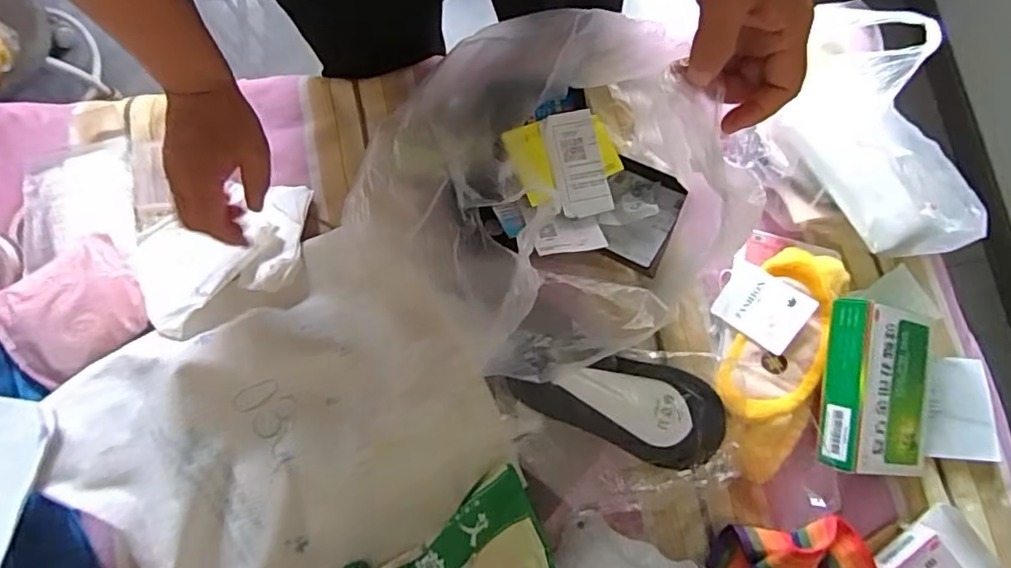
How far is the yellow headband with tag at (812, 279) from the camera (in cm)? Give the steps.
Edges: (823, 254), (747, 422)
Physical span ≈ 18.0 cm
Span in the image = √((823 - 747)² + (422 - 254)²) = 184 px
Focal length ≈ 580 px
Distance from the camera = focal length · physical span / span in the image = 580 · 18.0 / 184 = 56.7 cm
